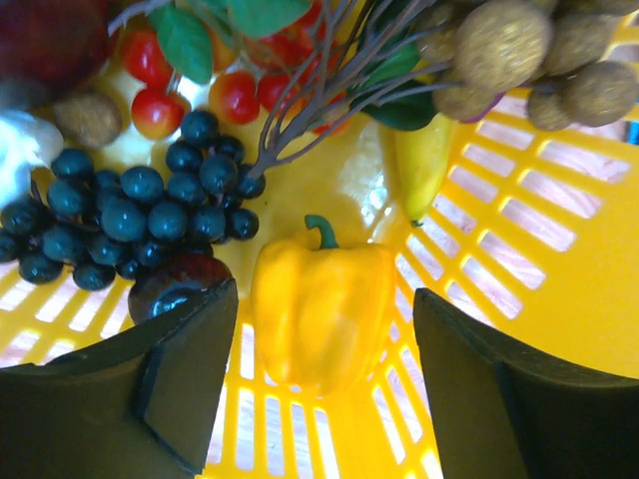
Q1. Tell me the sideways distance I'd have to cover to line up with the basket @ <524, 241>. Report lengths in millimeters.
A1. Laterally, the basket @ <524, 241> lies away from the gripper tips by 84 mm to the right.

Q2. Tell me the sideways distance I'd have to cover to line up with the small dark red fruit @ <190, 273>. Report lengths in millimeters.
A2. Laterally, the small dark red fruit @ <190, 273> lies away from the gripper tips by 60 mm to the left.

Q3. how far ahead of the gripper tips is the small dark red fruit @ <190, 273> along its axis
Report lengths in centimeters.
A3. The small dark red fruit @ <190, 273> lies ahead of the gripper tips, along the gripper axis, by 2 cm.

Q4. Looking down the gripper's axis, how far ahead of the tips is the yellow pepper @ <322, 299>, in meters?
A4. The forward offset of the yellow pepper @ <322, 299> from the gripper's fingertips along the approach axis is 0.02 m.

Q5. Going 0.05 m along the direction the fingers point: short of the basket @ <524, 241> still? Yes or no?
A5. no

